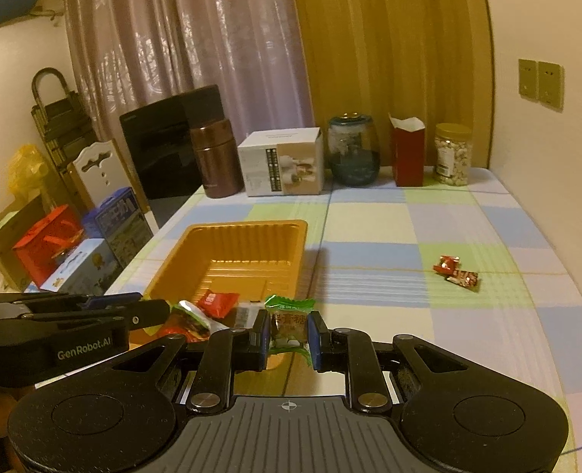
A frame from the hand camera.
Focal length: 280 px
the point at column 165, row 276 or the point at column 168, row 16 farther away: The point at column 168, row 16
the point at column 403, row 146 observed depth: 586 millimetres
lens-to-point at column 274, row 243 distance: 478 millimetres
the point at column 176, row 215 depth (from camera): 696 millimetres
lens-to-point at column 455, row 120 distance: 635 millimetres
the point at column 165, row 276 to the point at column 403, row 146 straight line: 546 millimetres
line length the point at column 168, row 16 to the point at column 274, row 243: 1691 millimetres
